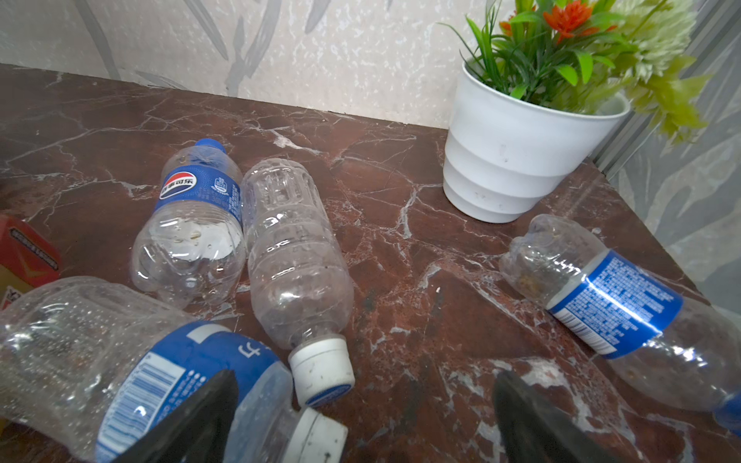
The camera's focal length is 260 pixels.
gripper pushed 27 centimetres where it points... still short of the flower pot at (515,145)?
no
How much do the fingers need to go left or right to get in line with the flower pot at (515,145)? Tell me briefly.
Best guess: 12.1 centimetres to the right.
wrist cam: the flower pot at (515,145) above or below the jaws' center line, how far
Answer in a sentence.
Nudge it 5.4 centimetres up.
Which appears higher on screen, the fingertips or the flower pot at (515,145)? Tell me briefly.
In the image, the flower pot at (515,145) appears higher than the fingertips.
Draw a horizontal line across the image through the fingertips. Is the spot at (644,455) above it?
No.
